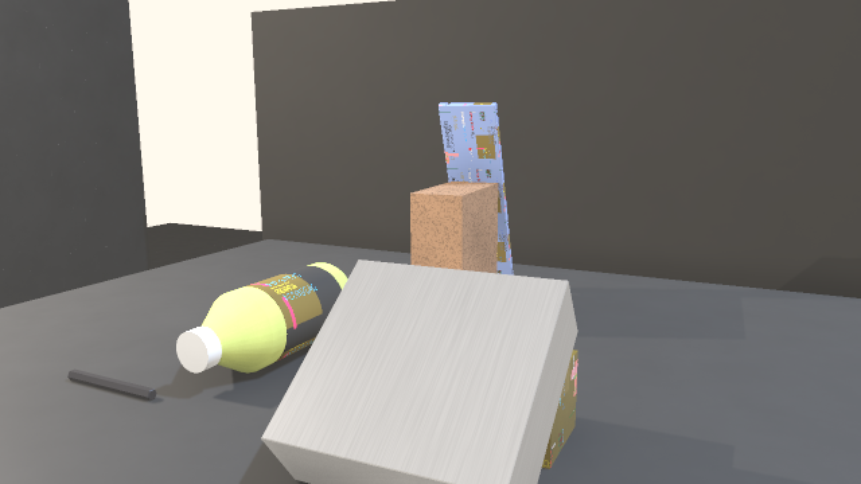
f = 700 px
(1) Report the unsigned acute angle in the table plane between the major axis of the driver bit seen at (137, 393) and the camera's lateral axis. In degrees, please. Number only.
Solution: 27
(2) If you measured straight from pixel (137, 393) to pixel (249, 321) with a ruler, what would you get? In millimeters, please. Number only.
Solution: 89
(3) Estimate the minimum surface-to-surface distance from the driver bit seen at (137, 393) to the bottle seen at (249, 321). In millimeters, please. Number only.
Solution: 24
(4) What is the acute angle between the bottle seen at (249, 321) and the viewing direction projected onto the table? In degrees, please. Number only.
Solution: 27
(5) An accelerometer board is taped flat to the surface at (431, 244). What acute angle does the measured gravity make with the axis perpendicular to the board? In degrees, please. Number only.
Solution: 90
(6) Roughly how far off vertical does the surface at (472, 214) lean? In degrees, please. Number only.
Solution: 0
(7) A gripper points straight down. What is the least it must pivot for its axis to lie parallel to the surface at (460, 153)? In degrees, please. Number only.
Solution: 21
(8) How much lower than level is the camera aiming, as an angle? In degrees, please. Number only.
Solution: 11
